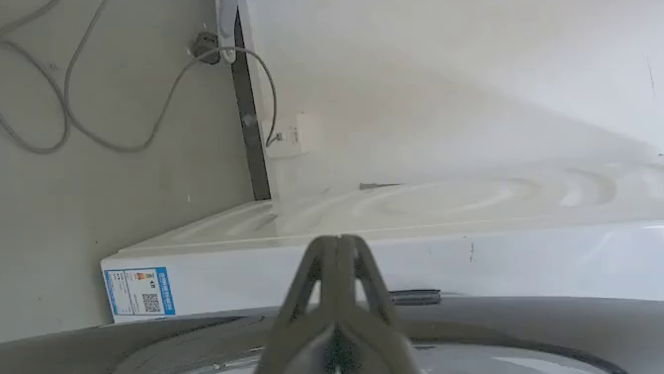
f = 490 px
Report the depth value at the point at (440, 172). roughly 41.0 in
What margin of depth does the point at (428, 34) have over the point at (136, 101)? roughly 8.4 in
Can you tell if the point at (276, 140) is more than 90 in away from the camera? no
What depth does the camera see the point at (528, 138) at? roughly 38.6 in
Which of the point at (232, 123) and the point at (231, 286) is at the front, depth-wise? the point at (231, 286)
